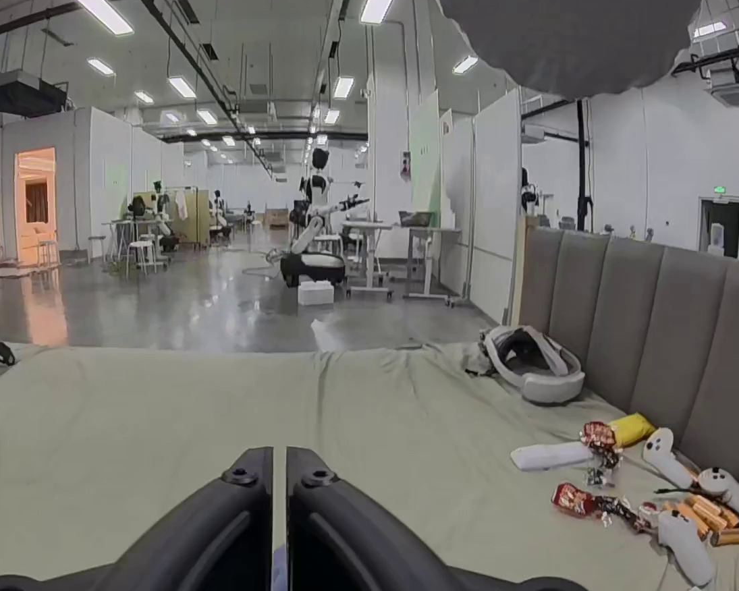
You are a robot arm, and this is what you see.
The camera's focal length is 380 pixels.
> Between the spot at pixel (87, 245) and the spot at pixel (379, 13), how far is it? Answer in feet. Tell me briefly.
approx 19.7 ft
> depth of the spot at pixel (123, 169) relative to the spot at pixel (220, 283), how much more
Answer in feet. Tell me briefly.
6.0 ft farther.
> The spot at pixel (87, 245) vs the spot at pixel (241, 171): is the first one nearer the camera? (Y/N)
Y
> What is the Euclidean distance between the spot at pixel (241, 171) and the spot at pixel (123, 169)? Answer in feet. Tell me briefly.
~7.9 ft
> When you look at this photo, can you tell me which of the two, the spot at pixel (34, 277) or the spot at pixel (322, 83), is positioned farther away from the camera that took it? Answer in a sentence.
The spot at pixel (322, 83) is further away.
